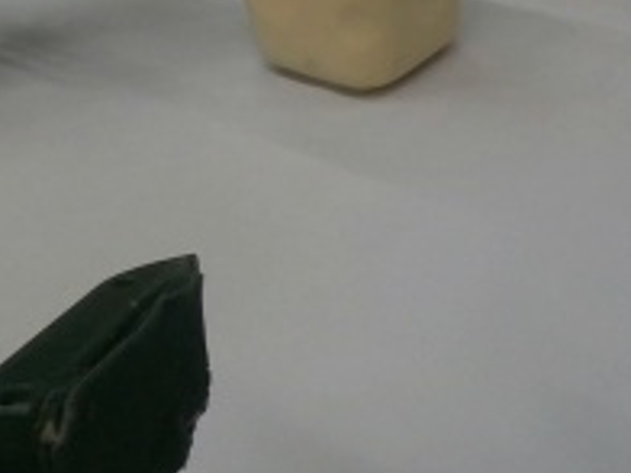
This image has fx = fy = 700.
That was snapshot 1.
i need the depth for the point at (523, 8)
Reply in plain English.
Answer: Along the camera's viewing axis, the point at (523, 8) is 38.3 centimeters out.
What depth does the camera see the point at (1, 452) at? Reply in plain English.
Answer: From the lens, the point at (1, 452) is about 6.5 centimeters away.
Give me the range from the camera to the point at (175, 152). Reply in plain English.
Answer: From the viewpoint of this photo, the point at (175, 152) is 30.7 centimeters away.
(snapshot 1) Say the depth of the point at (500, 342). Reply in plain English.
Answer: The z-distance from the camera to the point at (500, 342) is 20.0 centimeters.
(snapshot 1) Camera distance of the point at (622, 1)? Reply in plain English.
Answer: The photo places the point at (622, 1) at a depth of 37.8 centimeters.
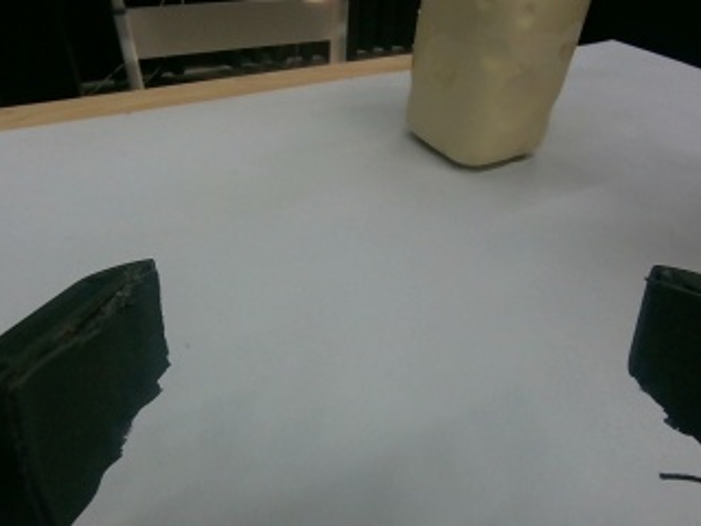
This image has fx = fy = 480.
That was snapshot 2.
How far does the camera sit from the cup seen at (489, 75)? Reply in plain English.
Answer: The cup seen at (489, 75) is at a depth of 27.8 centimeters.
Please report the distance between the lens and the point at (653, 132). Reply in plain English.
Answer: The distance from the camera to the point at (653, 132) comes out to 39.6 centimeters.
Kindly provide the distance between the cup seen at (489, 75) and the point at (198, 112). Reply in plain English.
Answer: Between the cup seen at (489, 75) and the point at (198, 112), the distance is 22.1 centimeters.
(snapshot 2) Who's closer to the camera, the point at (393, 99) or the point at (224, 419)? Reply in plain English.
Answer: Between the point at (393, 99) and the point at (224, 419), the one closer to the camera is the point at (224, 419).
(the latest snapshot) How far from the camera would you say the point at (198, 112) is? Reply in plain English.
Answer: The point at (198, 112) has a depth from the camera of 37.1 centimeters.
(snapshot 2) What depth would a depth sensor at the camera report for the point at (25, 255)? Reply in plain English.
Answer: Measured from the camera, the point at (25, 255) is 23.5 centimeters away.
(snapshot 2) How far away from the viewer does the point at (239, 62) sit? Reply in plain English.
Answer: The distance between the lens and the point at (239, 62) is 201.7 centimeters.
